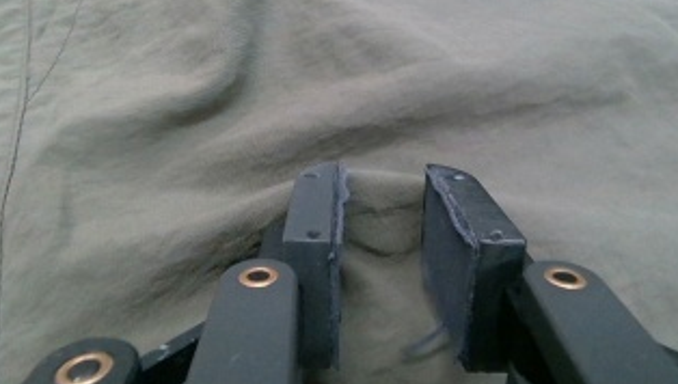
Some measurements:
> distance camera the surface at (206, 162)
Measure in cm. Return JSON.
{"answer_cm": 13.5}
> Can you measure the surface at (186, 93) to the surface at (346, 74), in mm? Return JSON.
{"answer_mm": 52}
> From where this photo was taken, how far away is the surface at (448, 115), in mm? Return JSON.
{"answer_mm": 143}
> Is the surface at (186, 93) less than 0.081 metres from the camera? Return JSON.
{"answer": false}
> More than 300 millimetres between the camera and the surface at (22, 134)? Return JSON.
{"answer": false}
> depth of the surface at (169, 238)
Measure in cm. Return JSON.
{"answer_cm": 11.0}
